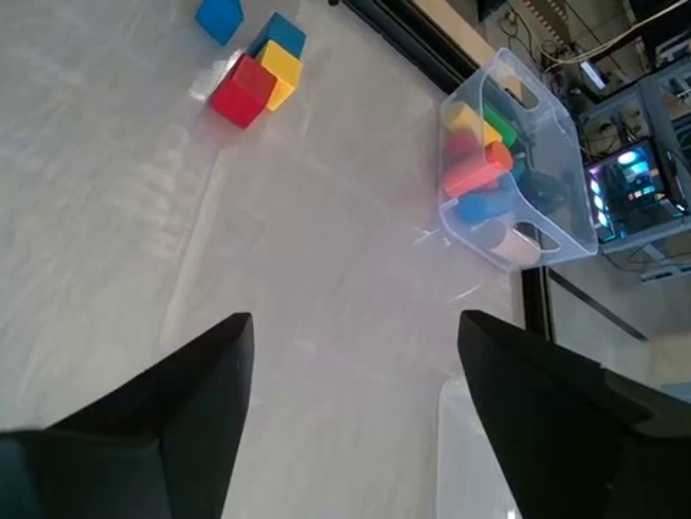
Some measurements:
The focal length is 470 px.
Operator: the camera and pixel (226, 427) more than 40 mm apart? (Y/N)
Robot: Y
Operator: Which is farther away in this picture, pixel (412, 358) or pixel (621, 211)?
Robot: pixel (621, 211)
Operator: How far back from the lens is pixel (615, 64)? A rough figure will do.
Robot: 3852 mm
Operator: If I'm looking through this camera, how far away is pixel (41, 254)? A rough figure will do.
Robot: 213 mm
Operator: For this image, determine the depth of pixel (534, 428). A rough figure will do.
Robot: 79 mm
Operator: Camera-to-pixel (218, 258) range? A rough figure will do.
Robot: 276 mm
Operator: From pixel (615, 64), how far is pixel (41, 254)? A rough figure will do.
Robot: 4585 mm
